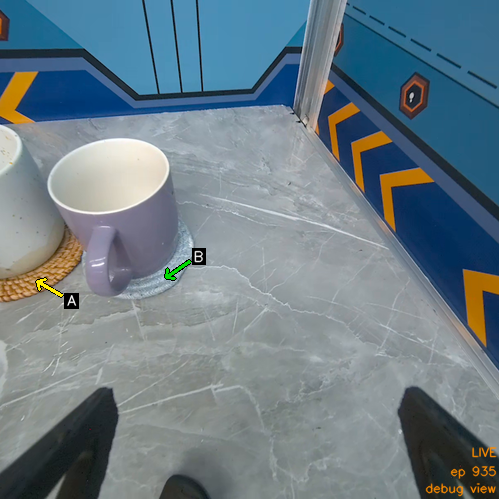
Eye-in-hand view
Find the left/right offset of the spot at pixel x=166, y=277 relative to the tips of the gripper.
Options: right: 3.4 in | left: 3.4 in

left: 3.4 in

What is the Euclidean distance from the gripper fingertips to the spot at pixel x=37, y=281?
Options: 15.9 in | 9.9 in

9.9 in

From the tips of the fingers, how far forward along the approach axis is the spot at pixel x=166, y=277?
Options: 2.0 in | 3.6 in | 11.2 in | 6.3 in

6.3 in

